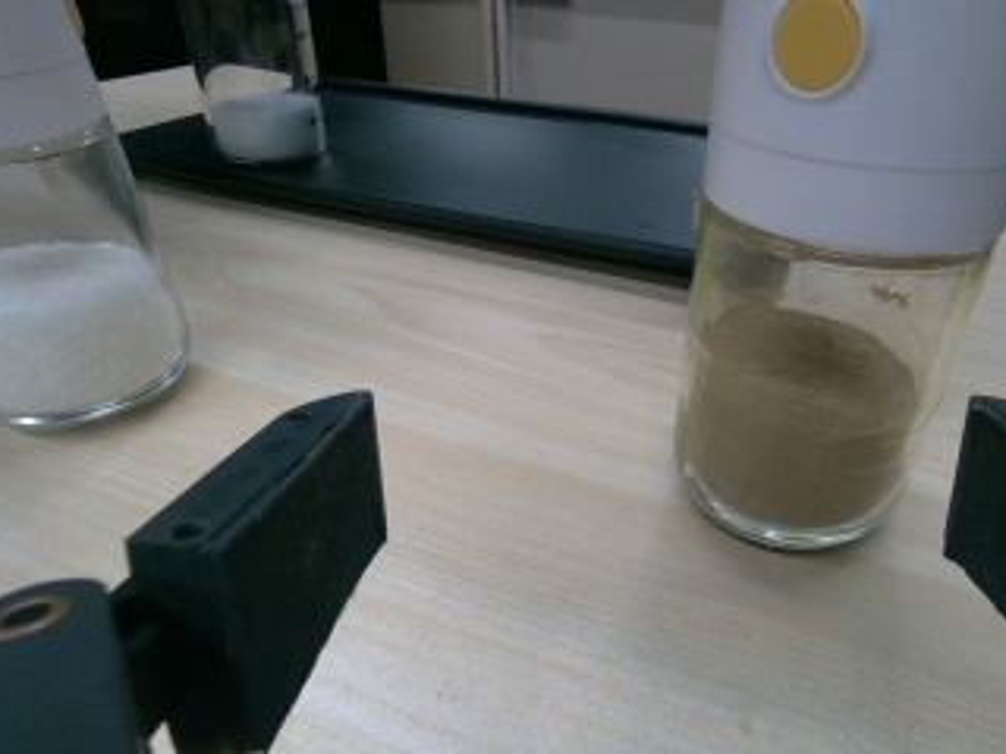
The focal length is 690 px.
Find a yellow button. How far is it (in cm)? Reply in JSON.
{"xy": [815, 42], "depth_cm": 10.5}
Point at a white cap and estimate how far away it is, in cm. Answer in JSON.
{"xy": [884, 98], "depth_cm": 10.5}
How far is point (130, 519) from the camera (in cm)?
17.1
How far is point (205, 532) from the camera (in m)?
0.058
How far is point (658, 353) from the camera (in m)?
0.244
